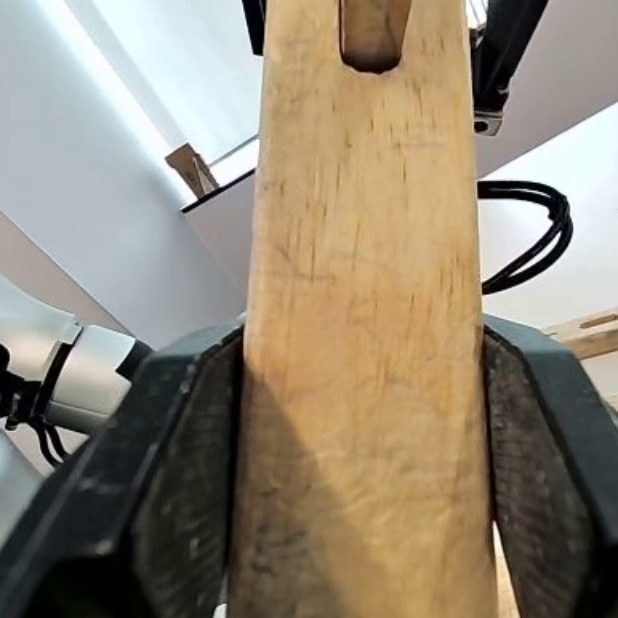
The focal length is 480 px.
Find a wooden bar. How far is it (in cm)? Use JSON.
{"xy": [364, 581], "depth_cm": 7.3}
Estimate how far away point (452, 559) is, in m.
0.075
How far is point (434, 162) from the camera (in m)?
0.094
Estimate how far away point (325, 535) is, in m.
0.075
